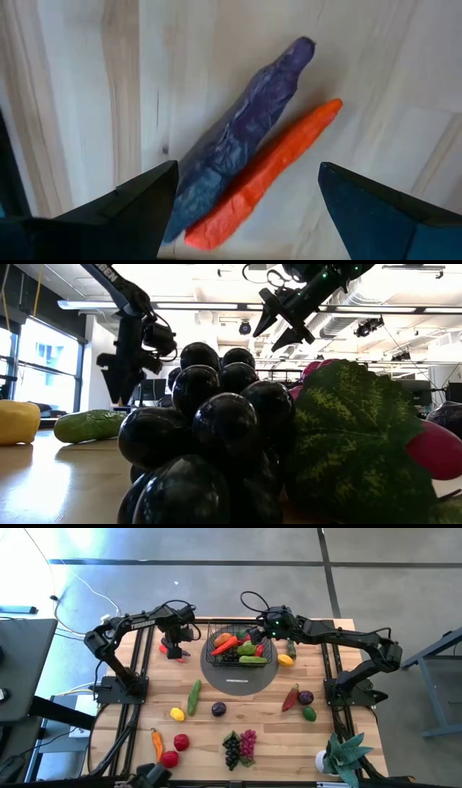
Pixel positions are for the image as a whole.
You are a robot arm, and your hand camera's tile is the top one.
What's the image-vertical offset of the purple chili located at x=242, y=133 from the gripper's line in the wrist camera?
Just 9 mm up.

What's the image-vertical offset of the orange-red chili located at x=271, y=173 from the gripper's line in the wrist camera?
Just 21 mm down.

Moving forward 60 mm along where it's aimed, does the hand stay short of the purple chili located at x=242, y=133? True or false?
False

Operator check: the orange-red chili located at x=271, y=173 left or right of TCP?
My answer: right.

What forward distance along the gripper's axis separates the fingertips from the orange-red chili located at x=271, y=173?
The orange-red chili located at x=271, y=173 is 36 mm ahead.

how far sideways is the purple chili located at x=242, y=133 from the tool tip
5 mm left.

